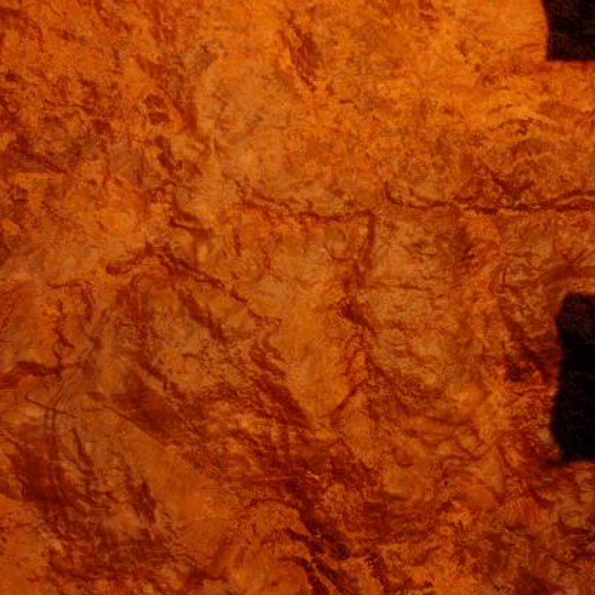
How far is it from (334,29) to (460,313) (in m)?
0.66

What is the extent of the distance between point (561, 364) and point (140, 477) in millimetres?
904

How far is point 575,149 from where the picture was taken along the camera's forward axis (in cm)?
93

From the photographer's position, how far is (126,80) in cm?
103

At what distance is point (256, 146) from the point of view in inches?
38.4

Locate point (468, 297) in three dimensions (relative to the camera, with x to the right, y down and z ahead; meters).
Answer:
(0.36, 0.00, 0.92)

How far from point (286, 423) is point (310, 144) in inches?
22.9

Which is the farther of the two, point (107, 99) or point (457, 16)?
point (107, 99)

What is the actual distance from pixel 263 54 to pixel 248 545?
1034 millimetres

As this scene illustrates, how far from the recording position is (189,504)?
38.3 inches

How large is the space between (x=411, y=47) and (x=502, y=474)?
928mm

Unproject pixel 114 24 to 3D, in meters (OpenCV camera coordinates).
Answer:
(-0.39, -0.60, 1.03)

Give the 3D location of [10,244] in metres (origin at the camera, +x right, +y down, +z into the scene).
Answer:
(-0.60, -0.11, 1.03)

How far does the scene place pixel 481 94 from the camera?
93 centimetres

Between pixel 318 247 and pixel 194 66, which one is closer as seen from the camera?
pixel 318 247

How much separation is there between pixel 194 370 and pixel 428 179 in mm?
621

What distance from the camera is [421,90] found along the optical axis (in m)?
0.93

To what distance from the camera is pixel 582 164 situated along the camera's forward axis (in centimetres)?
93

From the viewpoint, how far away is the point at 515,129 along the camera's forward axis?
3.04ft

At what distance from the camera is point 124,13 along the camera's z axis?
103 cm
